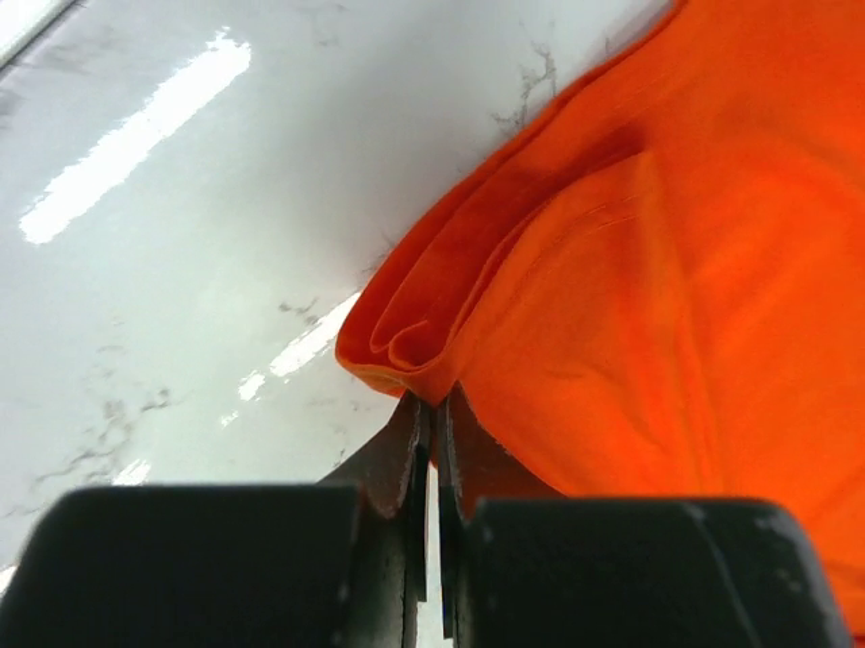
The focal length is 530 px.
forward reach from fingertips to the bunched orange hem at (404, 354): 1.3 cm
